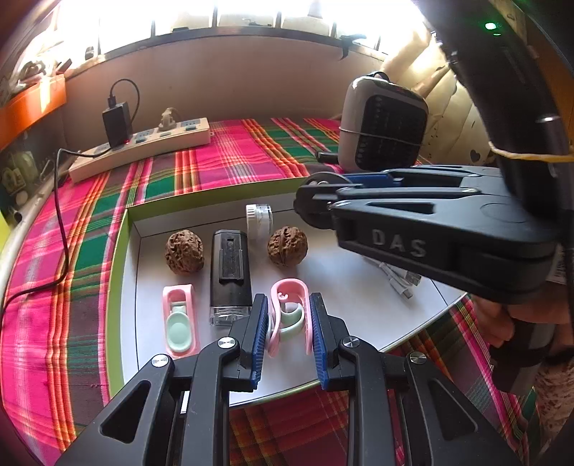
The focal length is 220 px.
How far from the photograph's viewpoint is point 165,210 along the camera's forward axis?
6.11 inches

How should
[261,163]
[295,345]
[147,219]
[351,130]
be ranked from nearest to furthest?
[295,345], [147,219], [351,130], [261,163]

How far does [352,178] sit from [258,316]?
10.8cm

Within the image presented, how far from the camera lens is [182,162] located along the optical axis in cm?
26.1

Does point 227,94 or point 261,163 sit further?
point 227,94

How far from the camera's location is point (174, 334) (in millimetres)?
97

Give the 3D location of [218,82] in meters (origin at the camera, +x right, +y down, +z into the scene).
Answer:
(-0.149, -0.351, 0.370)

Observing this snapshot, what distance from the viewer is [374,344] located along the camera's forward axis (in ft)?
0.416

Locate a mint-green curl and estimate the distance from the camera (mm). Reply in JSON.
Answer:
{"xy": [288, 315], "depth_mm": 108}

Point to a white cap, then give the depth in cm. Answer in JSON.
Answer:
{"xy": [258, 218], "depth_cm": 15.7}

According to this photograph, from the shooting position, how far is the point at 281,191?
0.599 ft

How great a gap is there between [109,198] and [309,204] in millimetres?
237

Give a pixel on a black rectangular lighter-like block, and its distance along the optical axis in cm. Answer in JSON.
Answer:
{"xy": [229, 272], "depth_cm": 12.9}

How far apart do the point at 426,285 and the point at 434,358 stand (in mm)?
65

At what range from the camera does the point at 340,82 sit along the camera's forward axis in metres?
0.435

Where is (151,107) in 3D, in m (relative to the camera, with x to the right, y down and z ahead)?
(-0.296, -0.300, 0.349)

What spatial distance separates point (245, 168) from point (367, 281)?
18.9 cm

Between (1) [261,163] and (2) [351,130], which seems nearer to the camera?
(2) [351,130]

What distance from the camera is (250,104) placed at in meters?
0.429

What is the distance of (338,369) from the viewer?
0.224 feet

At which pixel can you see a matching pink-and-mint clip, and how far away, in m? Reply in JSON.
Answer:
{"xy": [179, 318], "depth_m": 0.104}
